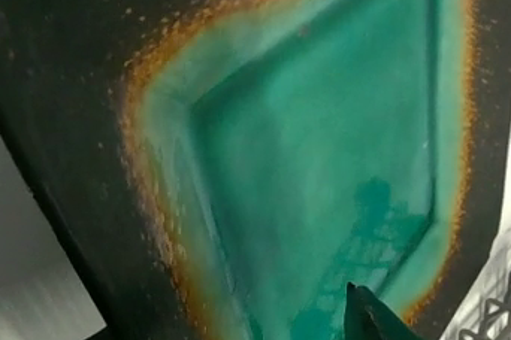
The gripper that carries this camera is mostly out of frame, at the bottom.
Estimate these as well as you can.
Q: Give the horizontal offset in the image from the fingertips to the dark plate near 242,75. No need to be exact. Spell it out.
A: three millimetres left
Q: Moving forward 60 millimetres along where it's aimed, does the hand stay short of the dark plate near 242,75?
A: no
